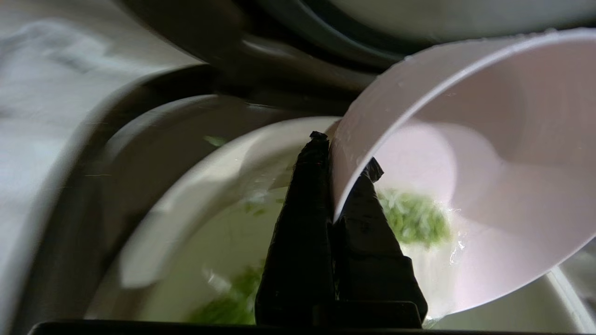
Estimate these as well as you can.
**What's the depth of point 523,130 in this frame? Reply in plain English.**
The picture puts point 523,130 at a depth of 14.4 cm.

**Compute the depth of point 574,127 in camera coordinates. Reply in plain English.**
The camera sees point 574,127 at a depth of 13.3 cm.

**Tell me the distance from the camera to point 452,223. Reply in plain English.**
In this image, the depth of point 452,223 is roughly 17.2 cm.

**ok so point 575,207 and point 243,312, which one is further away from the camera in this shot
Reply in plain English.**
Between point 575,207 and point 243,312, the greater distance from the camera belongs to point 243,312.

